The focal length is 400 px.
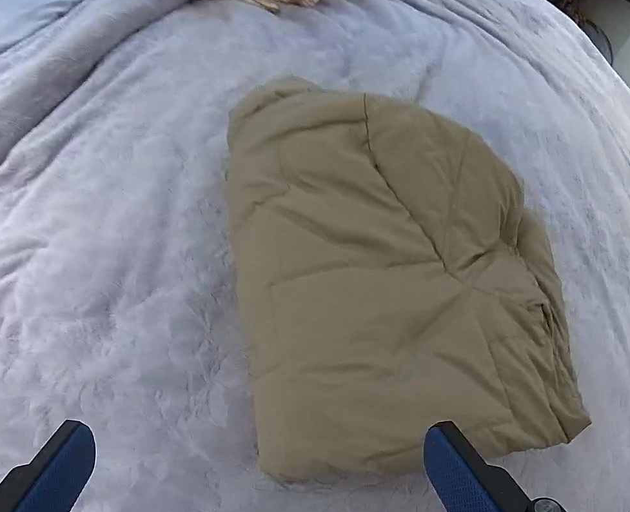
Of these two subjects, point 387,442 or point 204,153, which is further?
point 204,153

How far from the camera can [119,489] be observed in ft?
0.835

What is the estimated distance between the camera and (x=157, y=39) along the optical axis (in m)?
0.586

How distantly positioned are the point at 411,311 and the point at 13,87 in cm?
59.9

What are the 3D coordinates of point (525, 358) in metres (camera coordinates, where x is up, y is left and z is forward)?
(-0.065, -0.148, 0.241)

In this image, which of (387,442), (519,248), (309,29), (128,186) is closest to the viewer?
(387,442)

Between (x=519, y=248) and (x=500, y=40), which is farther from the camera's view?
(x=500, y=40)

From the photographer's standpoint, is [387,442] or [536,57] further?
[536,57]

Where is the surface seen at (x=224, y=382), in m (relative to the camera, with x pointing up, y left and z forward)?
(-0.105, 0.075, 0.314)

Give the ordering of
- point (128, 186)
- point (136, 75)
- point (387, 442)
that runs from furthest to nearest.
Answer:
point (136, 75) → point (128, 186) → point (387, 442)

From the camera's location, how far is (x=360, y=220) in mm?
273

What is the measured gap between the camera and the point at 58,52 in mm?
466

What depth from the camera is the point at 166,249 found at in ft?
1.276

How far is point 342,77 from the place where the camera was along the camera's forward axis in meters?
0.560

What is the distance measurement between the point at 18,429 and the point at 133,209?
268 millimetres

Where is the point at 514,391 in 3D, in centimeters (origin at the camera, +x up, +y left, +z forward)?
(-8.4, -13.6, 23.0)

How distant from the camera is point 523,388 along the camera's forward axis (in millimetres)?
231

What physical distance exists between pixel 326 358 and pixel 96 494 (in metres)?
0.228

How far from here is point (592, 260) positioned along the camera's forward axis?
43.6 centimetres

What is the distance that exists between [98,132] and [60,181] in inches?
3.61

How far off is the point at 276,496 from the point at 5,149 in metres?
0.550

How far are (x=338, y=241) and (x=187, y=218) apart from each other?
0.687ft

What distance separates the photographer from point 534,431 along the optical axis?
0.222m
